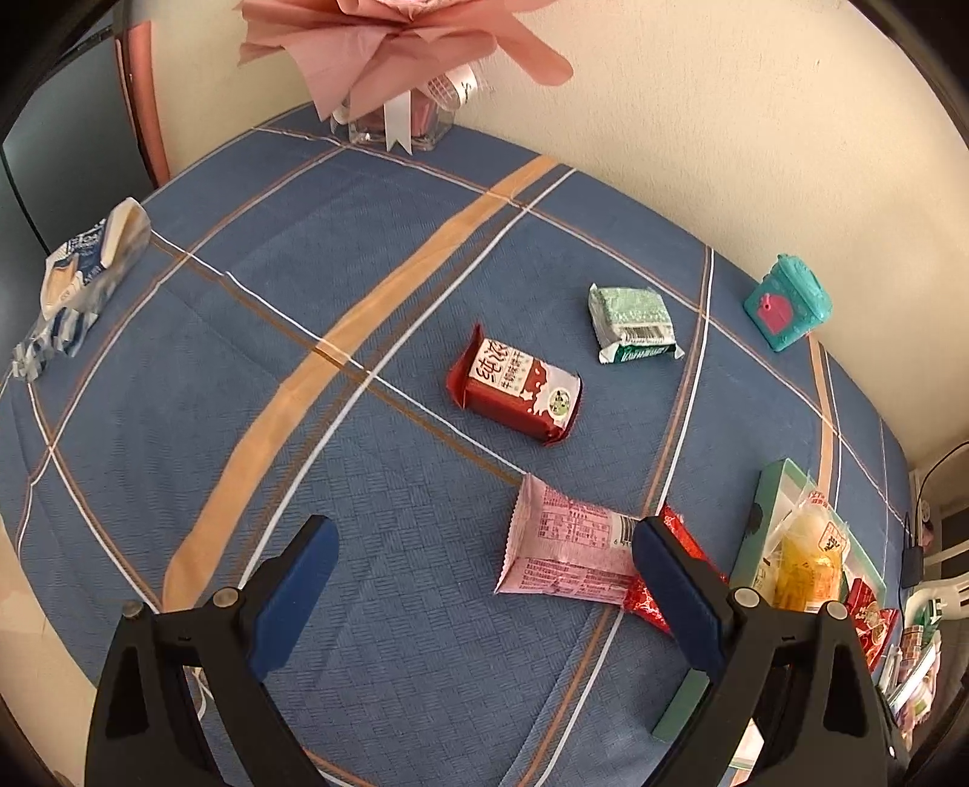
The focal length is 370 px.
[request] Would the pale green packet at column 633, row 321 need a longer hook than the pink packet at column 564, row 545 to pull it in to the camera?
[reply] Yes
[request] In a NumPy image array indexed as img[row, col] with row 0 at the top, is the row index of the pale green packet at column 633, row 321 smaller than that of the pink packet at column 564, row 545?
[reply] Yes
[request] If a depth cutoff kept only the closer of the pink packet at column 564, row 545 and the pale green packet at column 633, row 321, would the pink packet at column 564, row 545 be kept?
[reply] Yes
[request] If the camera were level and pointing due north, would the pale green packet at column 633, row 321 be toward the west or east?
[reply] East
